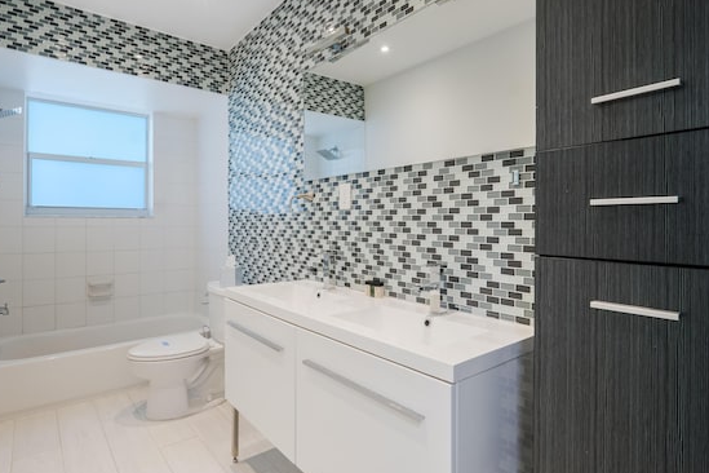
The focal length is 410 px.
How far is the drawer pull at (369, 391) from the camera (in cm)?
117.4
